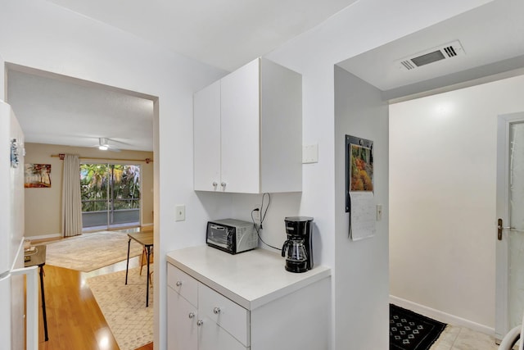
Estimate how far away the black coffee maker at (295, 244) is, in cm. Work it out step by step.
Edges: (297, 216), (297, 273)
Physical span: about 33.3 cm
Span in the image = 273 - 216 = 57 px
Focal length: about 250 px
Distance = focal length * physical span / span in the image = 250 * 33.3 / 57 = 146.1 cm
